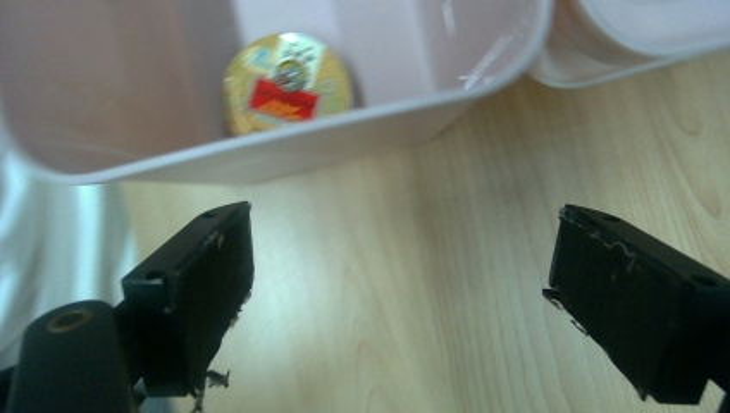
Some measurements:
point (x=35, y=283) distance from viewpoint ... 23 cm
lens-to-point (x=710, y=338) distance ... 6 cm
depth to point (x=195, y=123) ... 23 cm
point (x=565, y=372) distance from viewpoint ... 23 cm
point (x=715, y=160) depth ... 22 cm
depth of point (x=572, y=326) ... 23 cm
